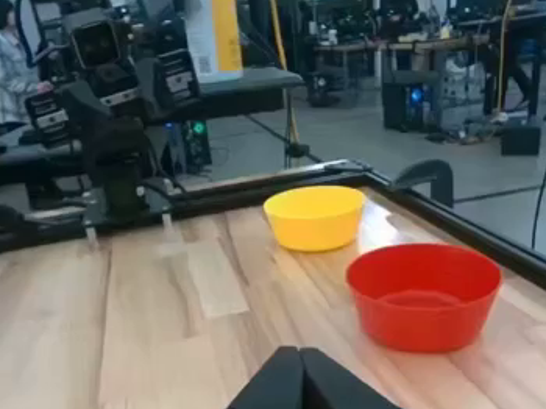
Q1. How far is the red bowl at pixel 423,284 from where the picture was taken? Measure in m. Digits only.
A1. 0.447

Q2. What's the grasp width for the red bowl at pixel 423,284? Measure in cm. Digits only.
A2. 10.0

